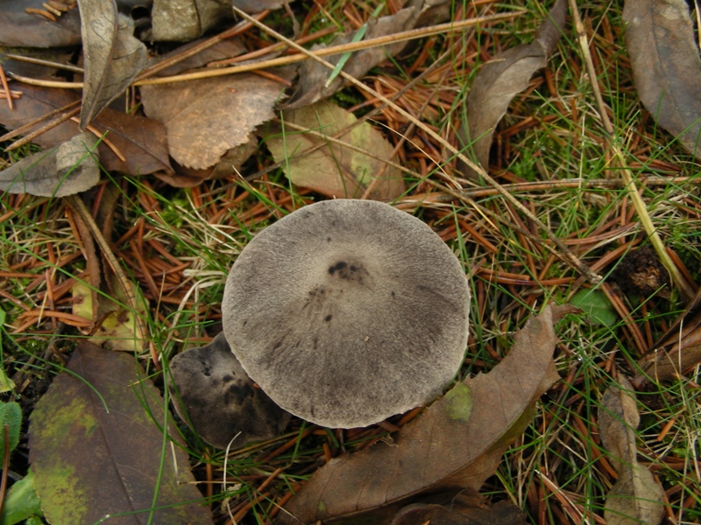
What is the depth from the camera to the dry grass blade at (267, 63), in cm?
33.0
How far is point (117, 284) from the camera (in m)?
0.289
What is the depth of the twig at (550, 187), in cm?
30.8
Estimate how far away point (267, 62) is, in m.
0.326
